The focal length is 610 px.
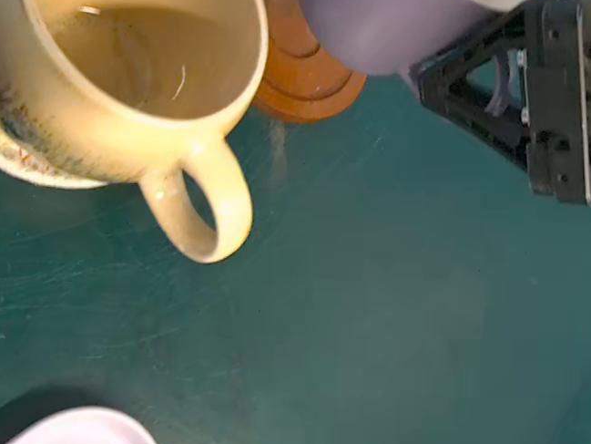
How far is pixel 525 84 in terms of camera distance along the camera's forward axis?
195 mm

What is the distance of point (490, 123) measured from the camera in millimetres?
243

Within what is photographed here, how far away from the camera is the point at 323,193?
0.360 meters

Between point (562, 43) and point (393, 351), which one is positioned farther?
point (393, 351)

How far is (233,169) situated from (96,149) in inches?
1.83

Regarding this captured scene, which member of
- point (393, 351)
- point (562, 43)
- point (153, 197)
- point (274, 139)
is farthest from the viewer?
point (393, 351)

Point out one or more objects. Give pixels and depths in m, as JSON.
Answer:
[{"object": "brown wooden coaster", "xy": [296, 56], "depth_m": 0.351}]

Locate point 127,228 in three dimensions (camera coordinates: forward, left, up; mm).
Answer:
(301, 73, -2)

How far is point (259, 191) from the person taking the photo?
1.109ft

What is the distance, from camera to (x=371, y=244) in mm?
375

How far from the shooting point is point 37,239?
282 millimetres

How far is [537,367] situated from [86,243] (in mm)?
327

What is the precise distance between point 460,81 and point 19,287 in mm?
199

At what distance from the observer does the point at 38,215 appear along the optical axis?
0.927 feet

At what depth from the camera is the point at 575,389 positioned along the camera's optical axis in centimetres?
46.8

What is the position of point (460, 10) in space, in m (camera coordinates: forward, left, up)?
(0.233, -0.067, 0.079)

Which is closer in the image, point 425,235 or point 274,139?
point 274,139

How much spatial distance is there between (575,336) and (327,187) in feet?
0.863
